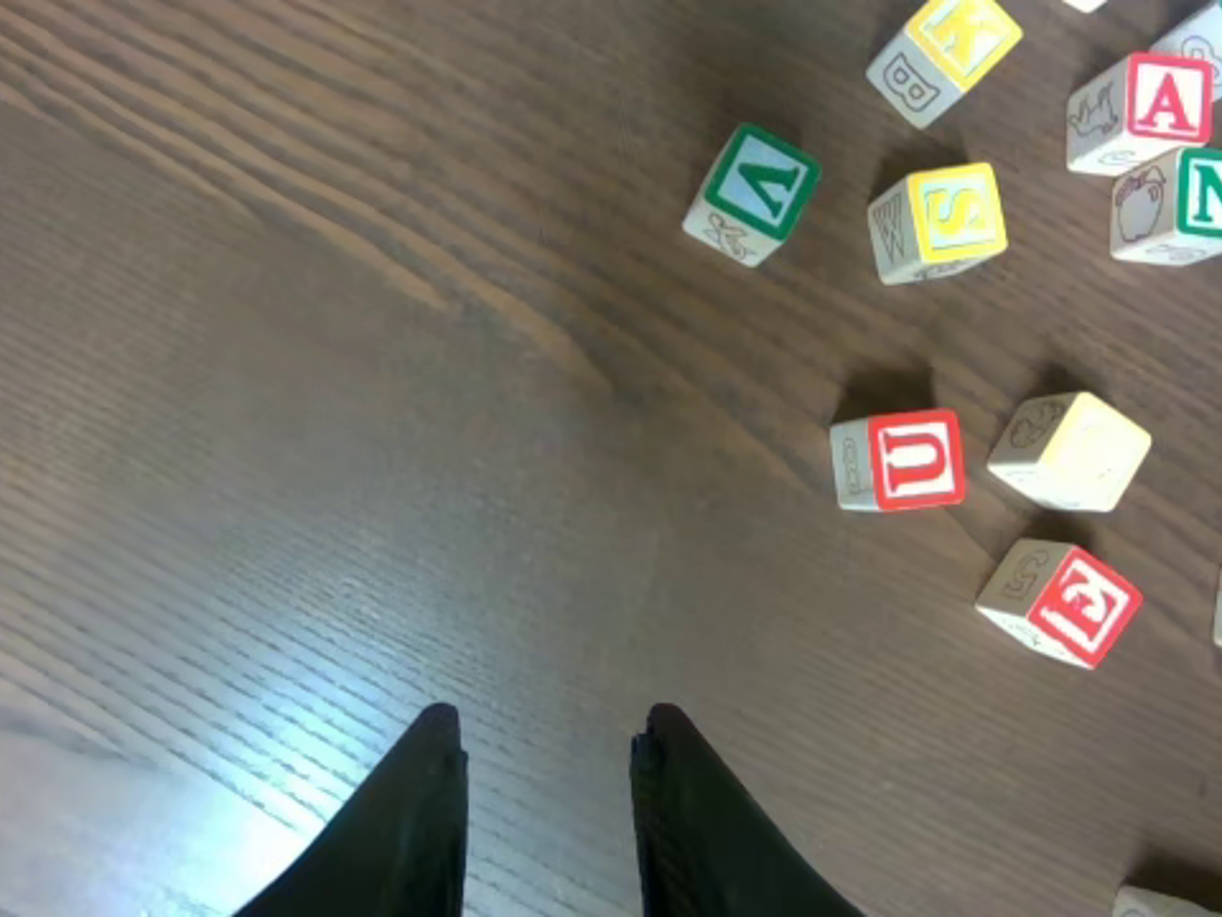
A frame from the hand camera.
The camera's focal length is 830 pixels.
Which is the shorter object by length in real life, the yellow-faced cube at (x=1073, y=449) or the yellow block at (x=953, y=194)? The yellow block.
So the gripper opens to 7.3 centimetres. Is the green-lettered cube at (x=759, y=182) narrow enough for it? Yep.
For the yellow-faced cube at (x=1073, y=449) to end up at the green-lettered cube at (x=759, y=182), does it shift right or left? Left.
